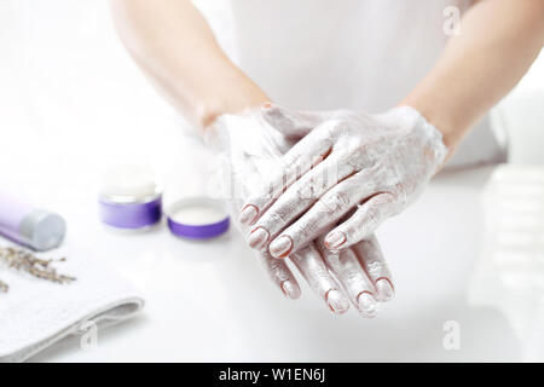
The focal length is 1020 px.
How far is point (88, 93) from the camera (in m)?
1.20
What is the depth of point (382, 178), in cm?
91.0
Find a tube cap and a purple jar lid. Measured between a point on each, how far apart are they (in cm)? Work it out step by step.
Tube cap: at (42, 230), depth: about 98.9 cm
Purple jar lid: at (197, 218), depth: about 105.6 cm
Difference in the image plane: about 14.6 cm
Depth difference = 105.6 - 98.9 = 6.7 cm
Straight-line distance = sqrt(difference in the image plane^2 + depth difference^2) = sqrt(14.6^2 + 6.7^2) = 16.1 cm
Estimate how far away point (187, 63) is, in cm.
100.7
